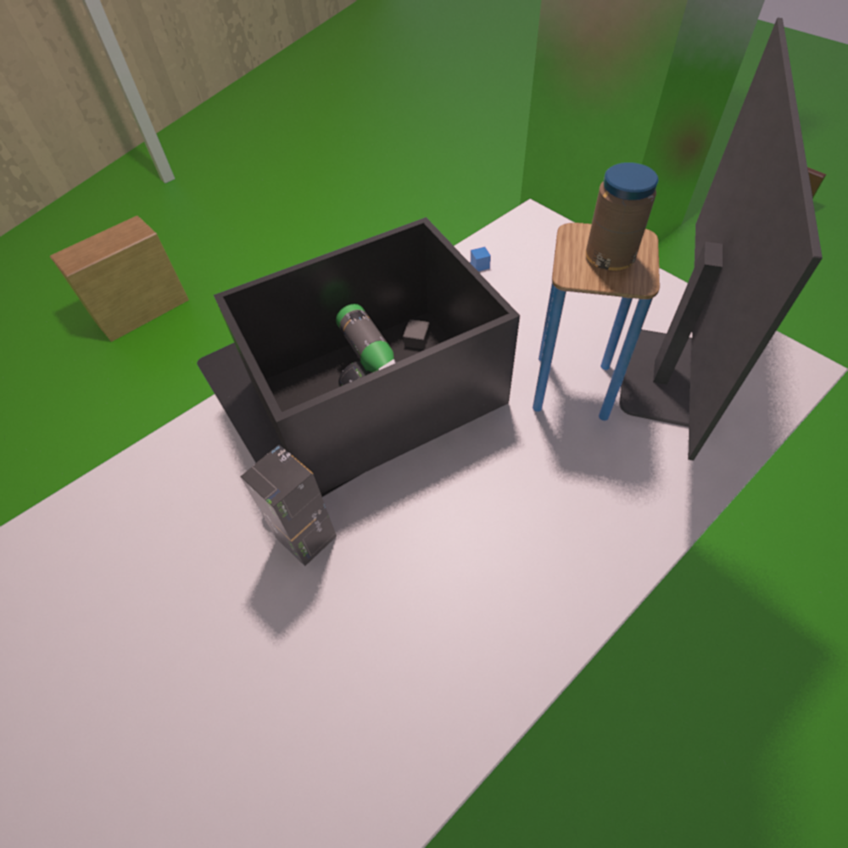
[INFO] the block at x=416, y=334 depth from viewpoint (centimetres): 112.9
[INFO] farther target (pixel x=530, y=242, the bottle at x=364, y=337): pixel x=530, y=242
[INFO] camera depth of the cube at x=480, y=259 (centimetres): 125.7
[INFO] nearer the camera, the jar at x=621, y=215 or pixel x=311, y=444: jar at x=621, y=215
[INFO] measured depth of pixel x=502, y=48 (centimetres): 402.4
